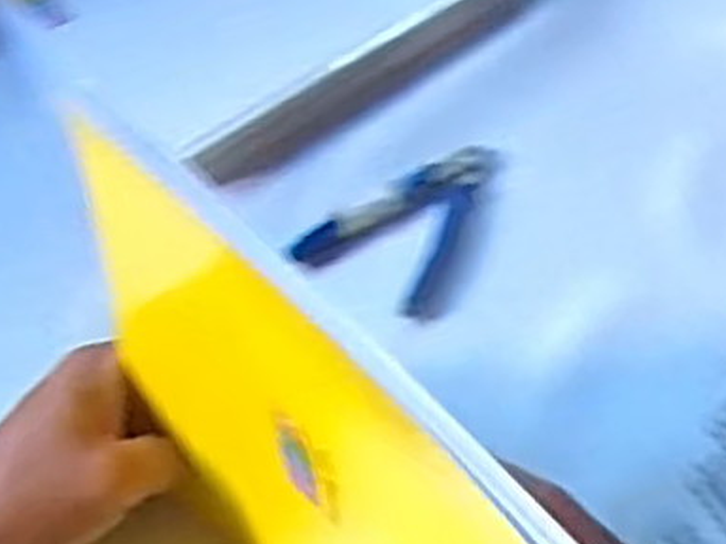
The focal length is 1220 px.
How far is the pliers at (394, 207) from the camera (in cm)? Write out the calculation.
Edges: (487, 148), (406, 316)
Physical size across the view ≈ 9.3 cm
Apparent size = sqrt((487 - 406)^2 + (316 - 148)^2) = 187 px
Depth = focal length * physical size / apparent size = 1220 * 9.3 / 187 = 60.7 cm
